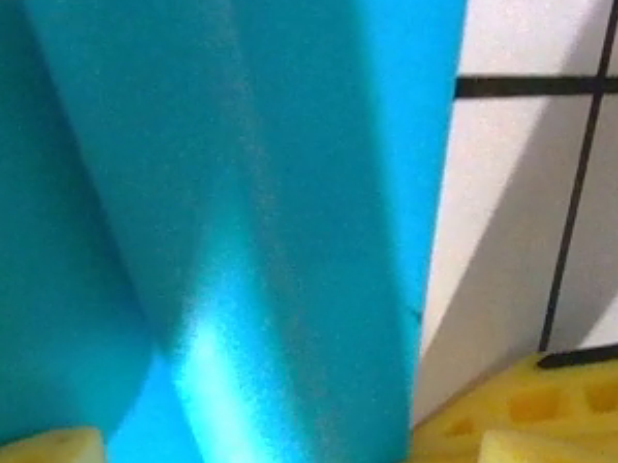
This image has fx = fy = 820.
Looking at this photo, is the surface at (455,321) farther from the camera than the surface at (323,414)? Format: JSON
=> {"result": true}
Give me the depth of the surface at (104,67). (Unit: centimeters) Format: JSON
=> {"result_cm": 7.6}
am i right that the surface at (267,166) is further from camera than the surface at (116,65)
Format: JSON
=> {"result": true}
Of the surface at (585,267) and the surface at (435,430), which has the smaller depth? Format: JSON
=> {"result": "surface at (435,430)"}
